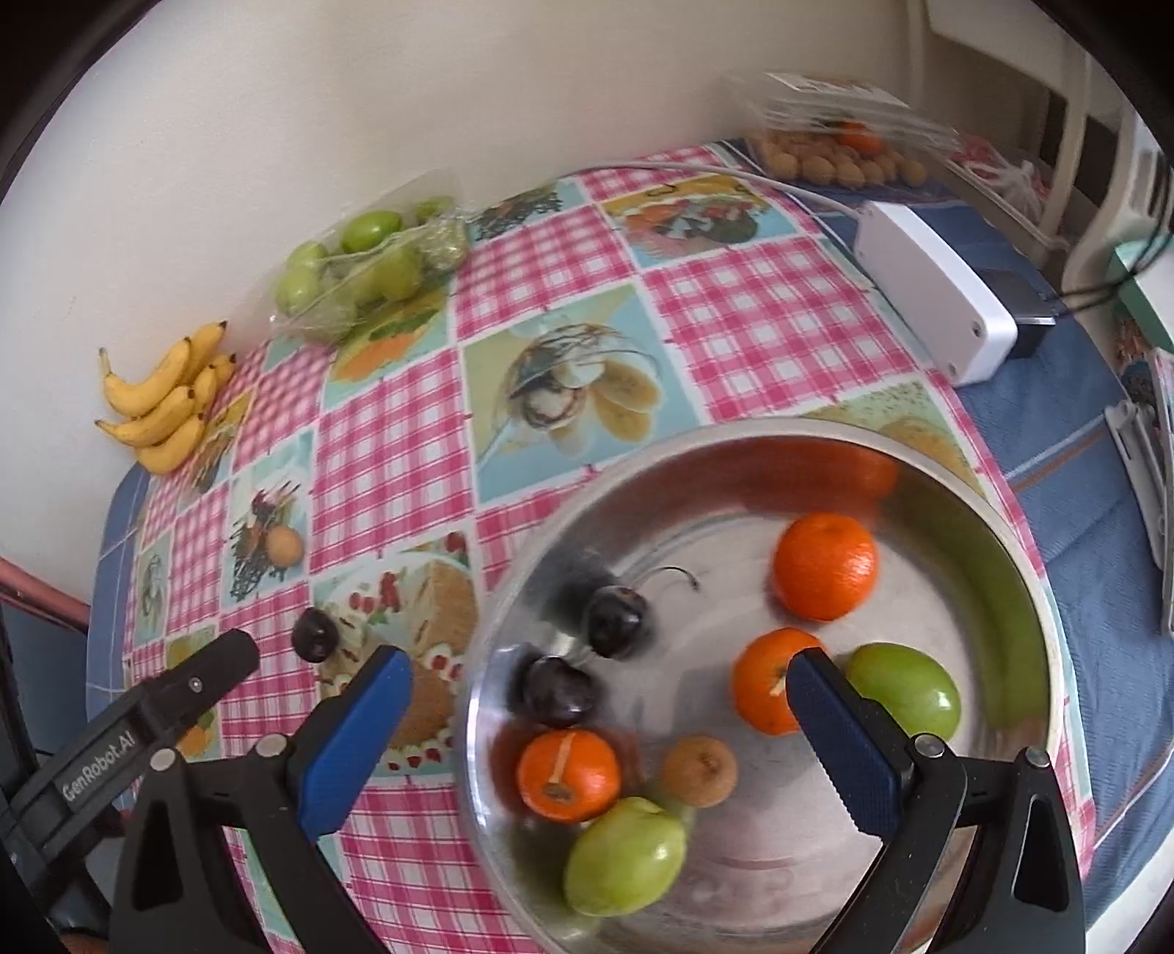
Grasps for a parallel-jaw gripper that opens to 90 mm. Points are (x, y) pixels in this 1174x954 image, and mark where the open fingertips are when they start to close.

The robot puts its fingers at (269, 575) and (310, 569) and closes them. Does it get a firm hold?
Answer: No

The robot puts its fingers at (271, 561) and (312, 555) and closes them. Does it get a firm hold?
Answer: Yes

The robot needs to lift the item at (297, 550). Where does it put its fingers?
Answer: [[281, 585], [304, 517]]

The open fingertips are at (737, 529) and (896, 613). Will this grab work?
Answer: Yes

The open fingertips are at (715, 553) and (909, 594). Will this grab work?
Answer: Yes

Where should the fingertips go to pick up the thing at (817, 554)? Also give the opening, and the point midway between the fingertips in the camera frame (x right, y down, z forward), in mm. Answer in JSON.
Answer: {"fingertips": [[760, 524], [869, 629]], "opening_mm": 62, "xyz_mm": [86, 23, 160]}

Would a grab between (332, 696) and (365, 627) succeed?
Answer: No

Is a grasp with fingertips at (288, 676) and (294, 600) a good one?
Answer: No

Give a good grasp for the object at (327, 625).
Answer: [[309, 669], [340, 603]]

